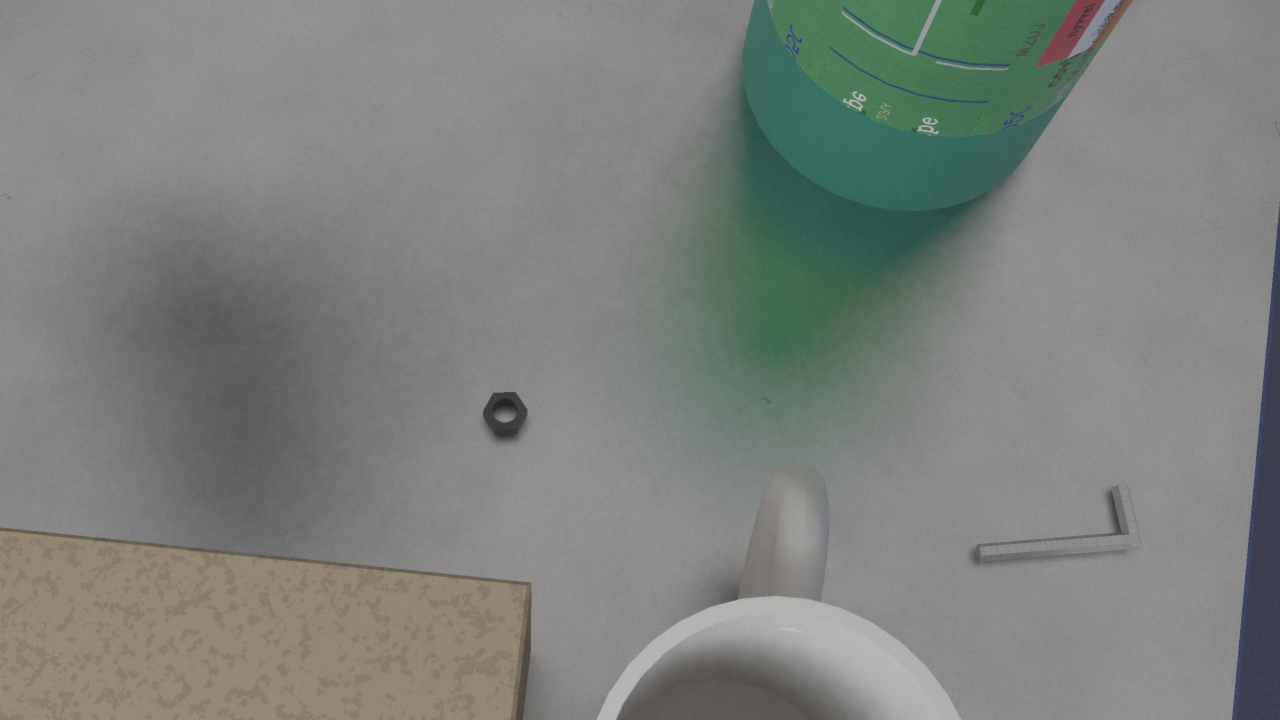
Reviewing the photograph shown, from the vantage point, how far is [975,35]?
0.300 m

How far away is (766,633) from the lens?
26.3 centimetres

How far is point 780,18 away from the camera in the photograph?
342 millimetres

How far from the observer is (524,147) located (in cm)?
37.5

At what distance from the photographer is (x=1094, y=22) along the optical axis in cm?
30.5

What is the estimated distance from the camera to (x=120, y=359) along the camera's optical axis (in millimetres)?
345

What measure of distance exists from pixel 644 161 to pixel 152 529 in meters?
0.158

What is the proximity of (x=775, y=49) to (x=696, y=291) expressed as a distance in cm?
6.5

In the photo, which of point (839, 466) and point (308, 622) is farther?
point (839, 466)

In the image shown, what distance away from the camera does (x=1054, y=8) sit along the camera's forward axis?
292 millimetres

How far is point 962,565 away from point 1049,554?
2.2cm

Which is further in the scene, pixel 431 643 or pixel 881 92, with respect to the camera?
pixel 881 92

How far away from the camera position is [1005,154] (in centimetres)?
35.9

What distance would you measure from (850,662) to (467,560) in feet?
0.355

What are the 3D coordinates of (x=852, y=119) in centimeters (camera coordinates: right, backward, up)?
(5.3, -34.4, 6.0)

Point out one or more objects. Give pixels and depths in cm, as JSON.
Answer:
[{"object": "mug", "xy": [779, 638], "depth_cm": 26.7}]

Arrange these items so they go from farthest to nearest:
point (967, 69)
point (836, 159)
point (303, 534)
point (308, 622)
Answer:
point (836, 159) > point (303, 534) > point (967, 69) > point (308, 622)

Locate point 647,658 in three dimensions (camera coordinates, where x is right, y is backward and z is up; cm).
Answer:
(0.1, -24.0, -5.2)
